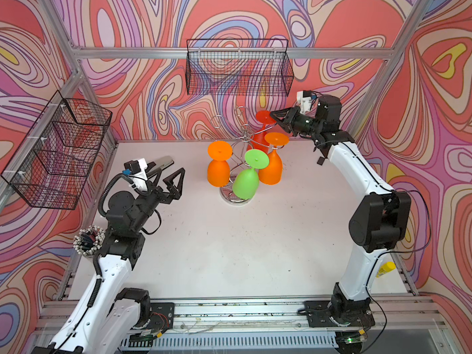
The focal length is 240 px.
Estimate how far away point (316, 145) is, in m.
0.705
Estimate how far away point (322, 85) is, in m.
1.066
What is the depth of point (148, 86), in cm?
105.6
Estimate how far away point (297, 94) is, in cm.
82.4
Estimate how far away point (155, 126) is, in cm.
121.1
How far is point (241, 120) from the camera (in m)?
1.205
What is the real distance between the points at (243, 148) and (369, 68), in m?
0.675
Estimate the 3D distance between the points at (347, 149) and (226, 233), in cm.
51.7
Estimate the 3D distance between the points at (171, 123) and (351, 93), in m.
0.845
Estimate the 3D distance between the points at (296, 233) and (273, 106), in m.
0.578
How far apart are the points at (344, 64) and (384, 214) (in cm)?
68.6
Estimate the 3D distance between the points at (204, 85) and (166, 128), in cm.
30.9
